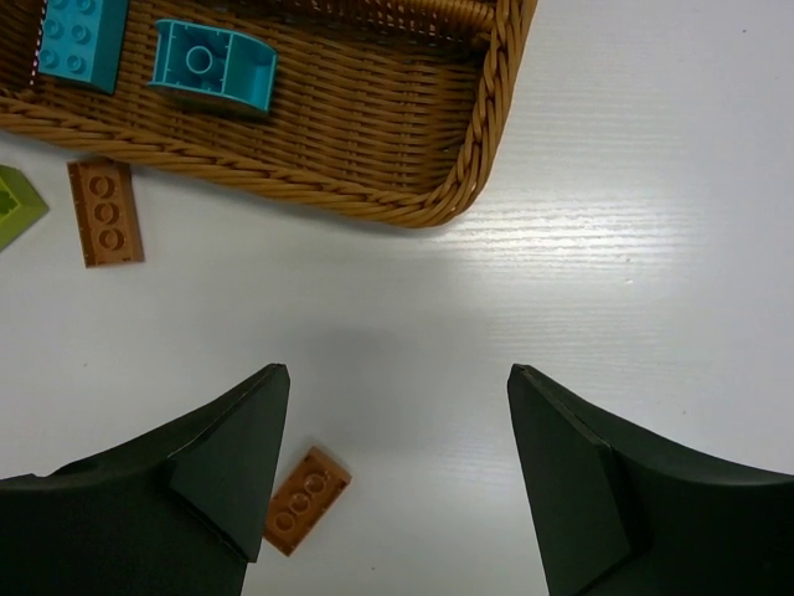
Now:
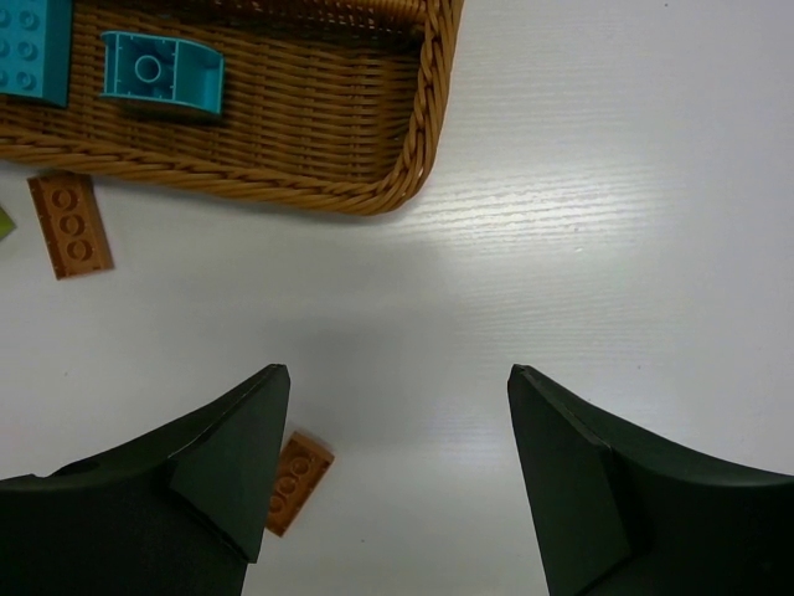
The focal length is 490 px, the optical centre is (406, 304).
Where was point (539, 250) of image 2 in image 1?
[586, 278]
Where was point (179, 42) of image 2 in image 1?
[233, 35]
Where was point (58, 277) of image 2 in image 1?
[87, 265]
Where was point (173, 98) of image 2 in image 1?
[221, 92]
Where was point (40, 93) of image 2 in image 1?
[88, 78]
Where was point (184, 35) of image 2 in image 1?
[238, 29]
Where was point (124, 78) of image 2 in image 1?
[174, 68]
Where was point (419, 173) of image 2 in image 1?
[472, 188]
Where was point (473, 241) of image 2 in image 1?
[517, 263]
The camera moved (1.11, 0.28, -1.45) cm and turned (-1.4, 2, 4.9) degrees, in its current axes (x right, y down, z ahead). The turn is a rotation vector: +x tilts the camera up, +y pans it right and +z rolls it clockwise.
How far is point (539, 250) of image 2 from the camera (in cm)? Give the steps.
Match in image 1: (586, 278)
Lens distortion: small
With the camera's turn undone = (586, 278) rotated by (1.4, -2, -4.9) degrees = (564, 252)
Disparity in x = 564 - 539 = 25 px
Pixels from centre = 564 - 406 = 158 px
Depth = (focal length * move right - pixels from centre * move ahead) / disparity = (490 * 1.11 - 158 * (-1.45)) / 25 = (543.9 - (-229.1)) / 25 = 773 / 25 = 30.9 cm
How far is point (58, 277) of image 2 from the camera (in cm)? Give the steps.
Match in image 1: (87, 265)
Lens distortion: small
With the camera's turn undone = (87, 265) rotated by (1.4, -2, -4.9) degrees = (59, 281)
Disparity in y = 281 - 277 = 4 px, too small to triangulate
Depth: about 29.8 cm
